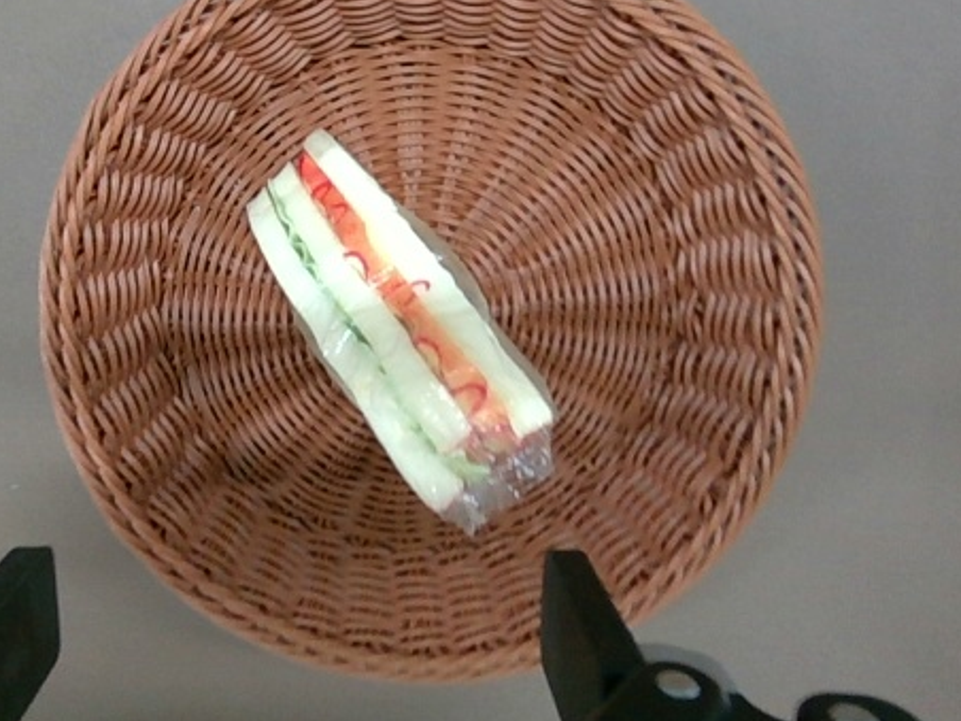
Quick one: in the image, is the sandwich right of the round reddish-brown wicker basket at x=192, y=96 or left of it?

right

Where is the round reddish-brown wicker basket at x=192, y=96 vertically in the frame compared to the sandwich, up or down?

up

